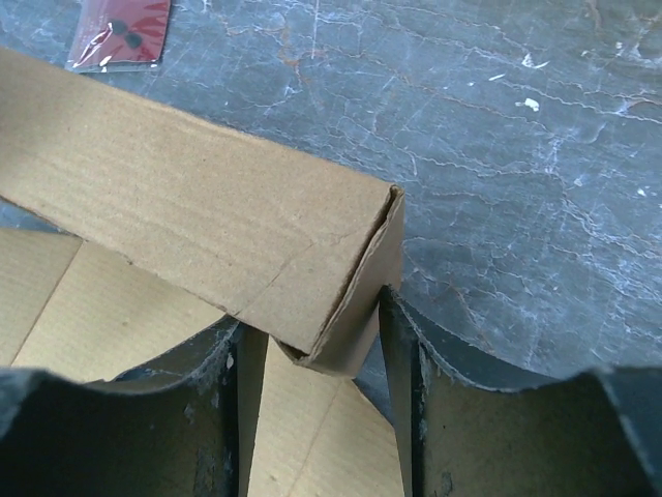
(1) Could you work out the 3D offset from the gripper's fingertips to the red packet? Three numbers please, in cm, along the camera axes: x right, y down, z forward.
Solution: (-13.8, -16.3, 12.0)
